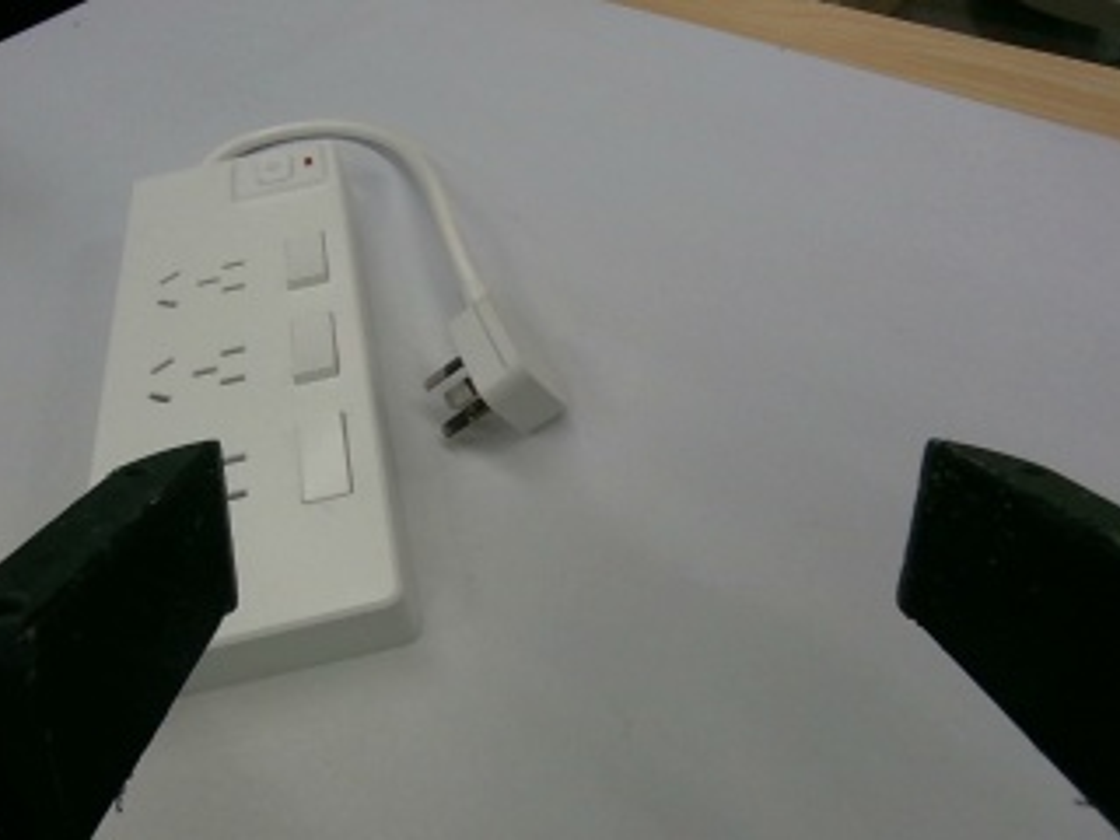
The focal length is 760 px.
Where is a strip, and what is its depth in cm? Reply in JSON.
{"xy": [253, 411], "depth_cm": 22.6}
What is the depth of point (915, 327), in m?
0.254
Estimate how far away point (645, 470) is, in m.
0.230
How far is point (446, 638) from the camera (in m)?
0.204
